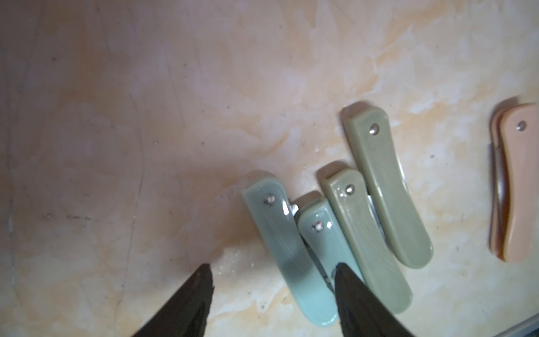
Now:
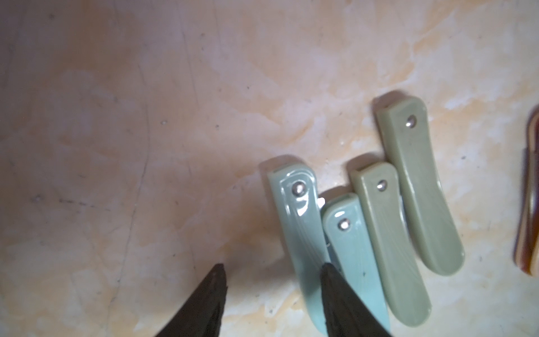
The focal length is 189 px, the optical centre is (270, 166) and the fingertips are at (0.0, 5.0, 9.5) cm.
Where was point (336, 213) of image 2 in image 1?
[310, 217]
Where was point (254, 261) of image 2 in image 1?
[244, 261]
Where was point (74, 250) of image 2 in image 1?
[82, 260]
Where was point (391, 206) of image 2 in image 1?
[361, 207]
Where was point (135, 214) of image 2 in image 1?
[134, 225]
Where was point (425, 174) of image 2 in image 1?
[390, 176]
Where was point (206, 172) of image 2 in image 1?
[195, 184]
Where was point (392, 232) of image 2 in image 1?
[365, 230]
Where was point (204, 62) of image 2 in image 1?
[188, 88]
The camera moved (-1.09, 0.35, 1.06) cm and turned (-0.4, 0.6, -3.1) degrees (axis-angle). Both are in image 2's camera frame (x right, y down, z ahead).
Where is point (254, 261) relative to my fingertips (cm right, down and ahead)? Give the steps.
Match in image 1: (244, 261)
Lens distortion: small
With the camera's turn undone = (244, 261) rotated by (0.4, -0.6, 3.1) degrees = (237, 258)
Disparity in x = 237 - 254 = -17 px
Pixels from centre = 237 - 270 = -33 px
Depth = (focal length * move right - pixels from centre * move ahead) / disparity = (189 * (-1.09) - (-33) * 1.06) / (-17) = (-206.01 - (-34.98)) / (-17) = -171.03 / (-17) = 10.1 cm
Right of the camera ≈ -0.9 cm
Down from the camera ≈ 4.8 cm
Offset = (right, down, depth) - fingertips = (-0.9, 4.8, 10.1) - (0.0, 5.0, 9.5) = (-0.9, -0.2, 0.6) cm
Between the fingers? maybe
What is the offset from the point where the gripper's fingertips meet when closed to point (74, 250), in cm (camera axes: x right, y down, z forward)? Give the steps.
Match in image 1: (82, 260)
Lens distortion: small
With the camera's turn undone = (82, 260) rotated by (0.4, -0.6, 3.1) degrees = (74, 249)
Disparity in y = 249 - 250 = -1 px, too small to triangulate
Depth ≈ 8.9 cm
Right of the camera ≈ -9.3 cm
Down from the camera ≈ 3.7 cm
Offset = (right, down, depth) - fingertips = (-9.3, 3.7, 8.9) - (0.0, 5.0, 9.5) = (-9.3, -1.3, -0.6) cm
Between the fingers? no
